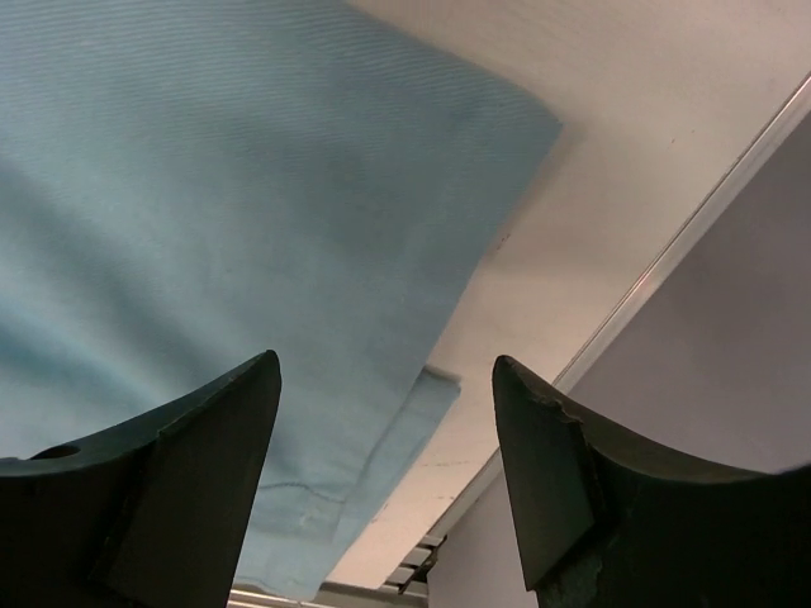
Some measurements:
the cloth near [237, 177] lateral offset: Left 0.05 m
fingertip plane to the cloth near [237, 177]: 0.05 m
